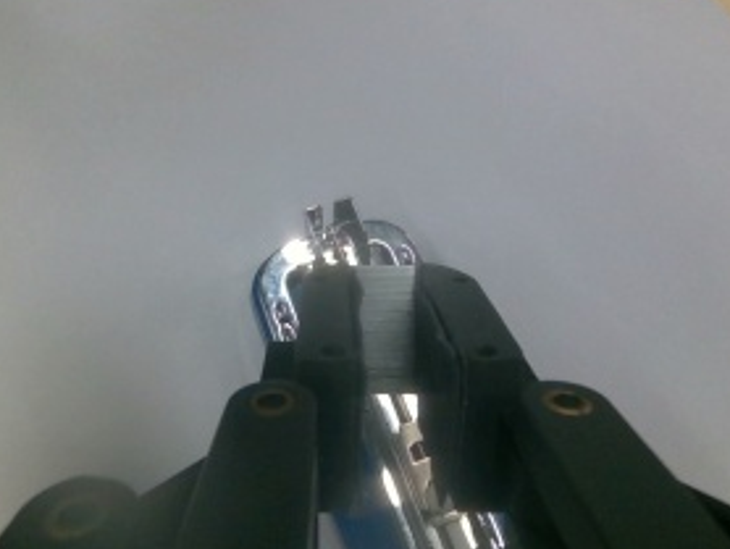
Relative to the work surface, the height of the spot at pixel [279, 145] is 0.0 cm.
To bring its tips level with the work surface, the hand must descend 7.5 cm.
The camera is 18.0 cm above the work surface.
